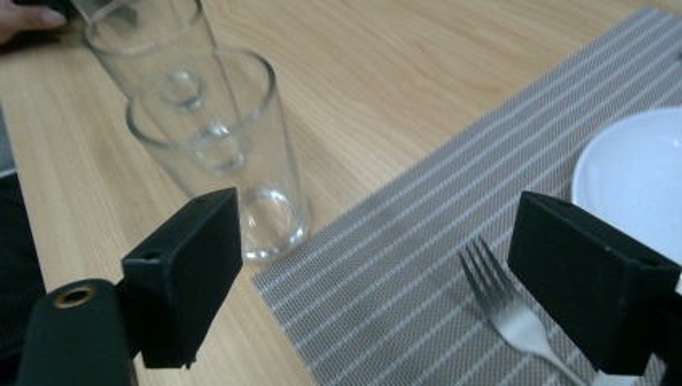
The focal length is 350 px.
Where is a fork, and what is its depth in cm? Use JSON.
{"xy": [505, 311], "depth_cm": 18.6}
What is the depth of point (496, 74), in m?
0.30
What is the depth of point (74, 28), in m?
0.41
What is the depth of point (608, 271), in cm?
6.6
